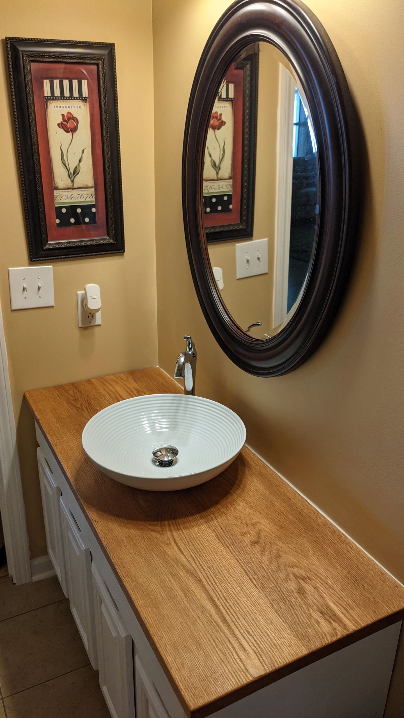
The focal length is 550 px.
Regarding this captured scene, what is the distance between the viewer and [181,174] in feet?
5.31

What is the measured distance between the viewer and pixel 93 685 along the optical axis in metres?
1.72

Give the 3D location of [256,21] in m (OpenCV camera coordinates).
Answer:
(0.11, -0.71, 1.15)

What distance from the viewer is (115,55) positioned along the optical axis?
1.65 meters

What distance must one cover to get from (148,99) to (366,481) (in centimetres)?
134

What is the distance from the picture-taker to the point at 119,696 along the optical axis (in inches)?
51.6

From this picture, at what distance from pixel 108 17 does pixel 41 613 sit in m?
1.97

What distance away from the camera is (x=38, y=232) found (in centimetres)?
169

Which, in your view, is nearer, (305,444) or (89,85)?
(305,444)

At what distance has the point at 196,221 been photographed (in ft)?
5.05

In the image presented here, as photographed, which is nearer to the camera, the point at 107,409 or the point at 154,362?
the point at 107,409

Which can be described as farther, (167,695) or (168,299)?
(168,299)

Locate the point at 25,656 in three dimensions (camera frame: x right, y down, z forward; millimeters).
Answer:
(-581, 982, 1807)

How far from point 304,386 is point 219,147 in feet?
2.13

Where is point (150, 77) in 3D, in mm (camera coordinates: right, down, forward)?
(-160, -883, 1718)

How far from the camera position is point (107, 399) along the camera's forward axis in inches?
70.0

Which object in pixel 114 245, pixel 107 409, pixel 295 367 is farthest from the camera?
pixel 114 245

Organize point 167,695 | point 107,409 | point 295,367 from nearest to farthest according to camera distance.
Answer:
1. point 167,695
2. point 295,367
3. point 107,409

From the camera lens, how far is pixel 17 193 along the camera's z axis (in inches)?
64.6

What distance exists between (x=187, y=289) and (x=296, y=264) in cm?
62

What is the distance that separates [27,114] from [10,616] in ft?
5.49

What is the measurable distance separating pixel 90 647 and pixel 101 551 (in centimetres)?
55

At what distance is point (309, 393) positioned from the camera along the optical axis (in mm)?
1209
